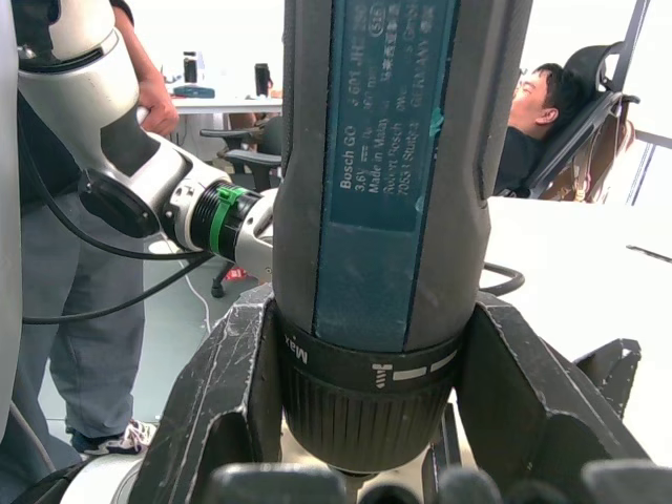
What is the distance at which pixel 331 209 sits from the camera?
0.207 feet

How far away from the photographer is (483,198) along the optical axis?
0.213ft

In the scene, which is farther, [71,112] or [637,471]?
[71,112]

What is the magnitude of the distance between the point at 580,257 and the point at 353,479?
477 millimetres

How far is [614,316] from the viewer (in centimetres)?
36.2

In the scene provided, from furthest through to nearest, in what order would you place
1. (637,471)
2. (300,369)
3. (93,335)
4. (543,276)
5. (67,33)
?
(93,335) > (543,276) > (67,33) > (300,369) > (637,471)

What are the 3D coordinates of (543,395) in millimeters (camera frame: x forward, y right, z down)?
(59, 30, 21)

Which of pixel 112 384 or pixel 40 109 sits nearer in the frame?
pixel 40 109

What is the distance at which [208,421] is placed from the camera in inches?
2.24

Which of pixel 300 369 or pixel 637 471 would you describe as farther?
pixel 300 369

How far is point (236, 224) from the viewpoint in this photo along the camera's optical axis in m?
0.28

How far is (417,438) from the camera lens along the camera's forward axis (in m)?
0.08

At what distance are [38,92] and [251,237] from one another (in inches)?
5.98

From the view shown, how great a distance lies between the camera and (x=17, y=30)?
214 millimetres

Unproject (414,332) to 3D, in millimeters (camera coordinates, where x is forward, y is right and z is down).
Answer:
(68, 13, 13)

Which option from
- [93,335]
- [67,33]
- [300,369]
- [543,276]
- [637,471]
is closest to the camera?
[637,471]

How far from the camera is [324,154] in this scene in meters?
0.06

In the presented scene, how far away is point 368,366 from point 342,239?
0.074 ft

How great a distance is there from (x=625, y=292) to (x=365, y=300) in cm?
44.1

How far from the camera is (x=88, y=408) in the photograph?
85.6cm

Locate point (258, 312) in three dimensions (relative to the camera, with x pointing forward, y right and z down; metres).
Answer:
(0.075, -0.014, 0.011)

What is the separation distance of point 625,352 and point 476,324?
0.293ft
